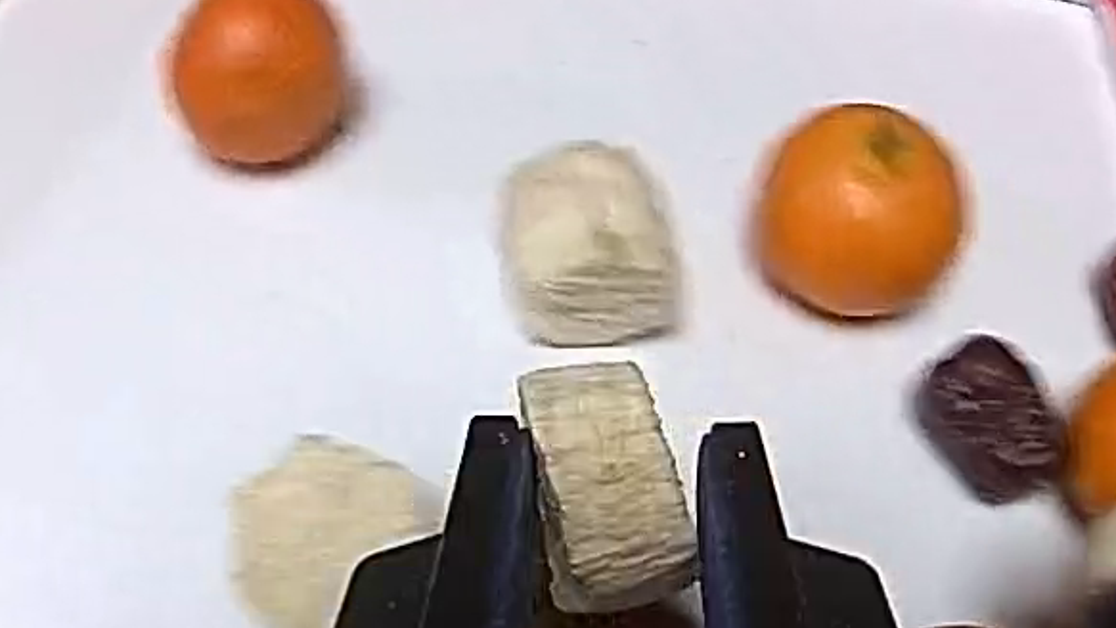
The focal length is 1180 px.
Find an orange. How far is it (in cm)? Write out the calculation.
Location: (856, 203)
Opposite edges: (812, 305), (907, 115)
Size in pixels = √((907 - 812)² + (305 - 115)²) = 212 px
Real size ≈ 3.2 cm
Distance from the camera = focal length · real size / size in pixels = 1180 · 3.2 / 212 = 17.8 cm
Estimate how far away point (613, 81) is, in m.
0.226
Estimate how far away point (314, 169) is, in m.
0.202
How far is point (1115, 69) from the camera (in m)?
0.241
